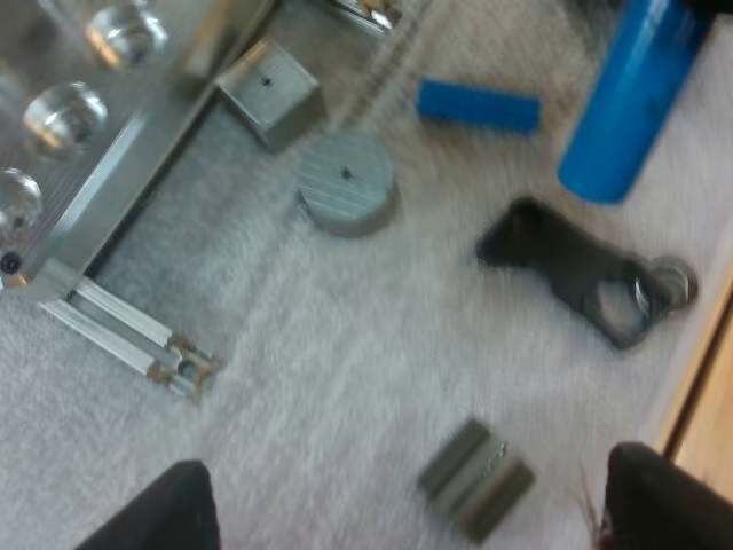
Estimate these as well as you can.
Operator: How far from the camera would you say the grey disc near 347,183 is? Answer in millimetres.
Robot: roughly 349 mm
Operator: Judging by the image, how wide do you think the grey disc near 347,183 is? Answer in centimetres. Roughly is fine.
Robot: roughly 5 cm
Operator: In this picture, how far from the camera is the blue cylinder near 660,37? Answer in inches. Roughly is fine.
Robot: roughly 6 in
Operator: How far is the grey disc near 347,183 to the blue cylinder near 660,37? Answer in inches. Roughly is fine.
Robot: roughly 9 in
